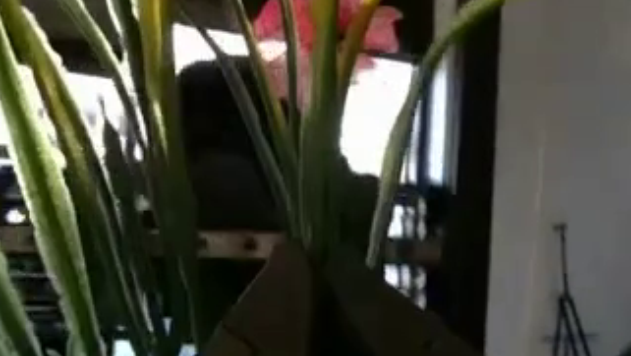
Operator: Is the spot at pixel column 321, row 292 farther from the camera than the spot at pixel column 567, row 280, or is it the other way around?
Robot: The spot at pixel column 567, row 280.
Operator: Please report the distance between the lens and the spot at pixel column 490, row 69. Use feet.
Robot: ~2.1ft.
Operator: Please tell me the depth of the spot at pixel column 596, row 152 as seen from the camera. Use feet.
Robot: ~10.5ft.
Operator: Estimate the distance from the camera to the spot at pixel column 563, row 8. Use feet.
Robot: ~10.8ft.
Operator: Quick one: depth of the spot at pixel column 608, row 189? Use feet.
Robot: ~10.4ft.
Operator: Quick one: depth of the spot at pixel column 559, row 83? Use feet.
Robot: ~10.7ft.
